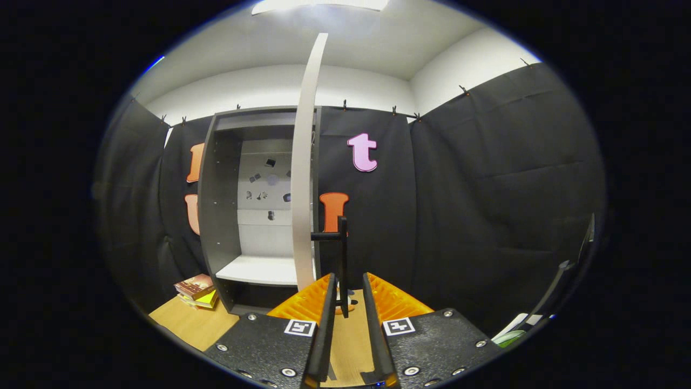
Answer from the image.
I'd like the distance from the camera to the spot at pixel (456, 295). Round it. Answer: Somewhere near 30 inches.
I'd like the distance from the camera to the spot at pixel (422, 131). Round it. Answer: Somewhere near 43 inches.
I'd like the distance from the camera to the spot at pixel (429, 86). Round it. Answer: Somewhere near 44 inches.
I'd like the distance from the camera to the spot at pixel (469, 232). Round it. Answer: Somewhere near 31 inches.
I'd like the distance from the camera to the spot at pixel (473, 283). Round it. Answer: Somewhere near 27 inches.
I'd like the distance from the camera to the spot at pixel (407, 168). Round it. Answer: Somewhere near 43 inches.
